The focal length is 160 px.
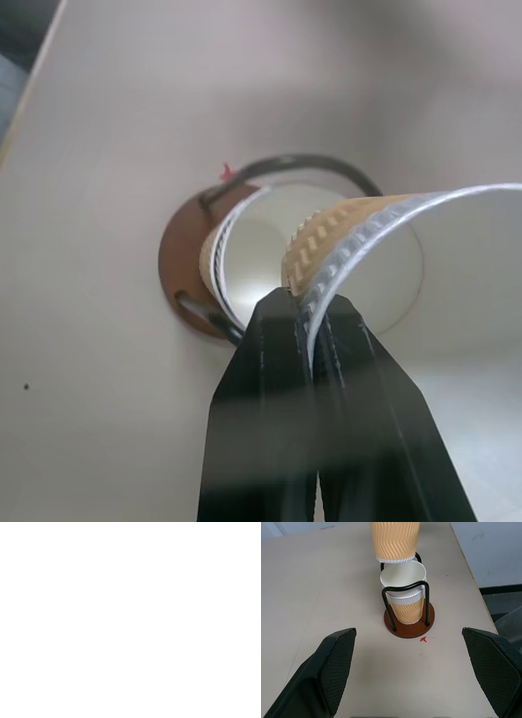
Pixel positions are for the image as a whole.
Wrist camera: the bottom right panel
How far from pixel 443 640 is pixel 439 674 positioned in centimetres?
5.9

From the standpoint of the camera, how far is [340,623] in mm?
341

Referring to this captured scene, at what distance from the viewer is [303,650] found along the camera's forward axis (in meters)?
0.320

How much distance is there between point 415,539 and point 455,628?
0.581ft

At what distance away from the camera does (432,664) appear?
0.262 m

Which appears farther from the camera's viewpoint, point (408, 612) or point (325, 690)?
point (408, 612)

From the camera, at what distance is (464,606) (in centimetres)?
31.4

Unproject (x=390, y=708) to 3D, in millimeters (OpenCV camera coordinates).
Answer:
(-1, 130, 237)

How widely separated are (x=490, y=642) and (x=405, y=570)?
0.648ft

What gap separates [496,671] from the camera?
0.231 feet

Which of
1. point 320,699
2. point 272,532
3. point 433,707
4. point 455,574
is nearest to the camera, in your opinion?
point 320,699

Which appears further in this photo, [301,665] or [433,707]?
[433,707]

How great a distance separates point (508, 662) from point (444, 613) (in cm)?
25.7

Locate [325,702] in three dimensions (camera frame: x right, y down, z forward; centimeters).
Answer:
(-2.6, 3.2, 6.3)

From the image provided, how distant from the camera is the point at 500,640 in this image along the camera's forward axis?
0.074m

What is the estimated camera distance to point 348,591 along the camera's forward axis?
15.41 inches

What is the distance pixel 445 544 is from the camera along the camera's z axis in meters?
0.434

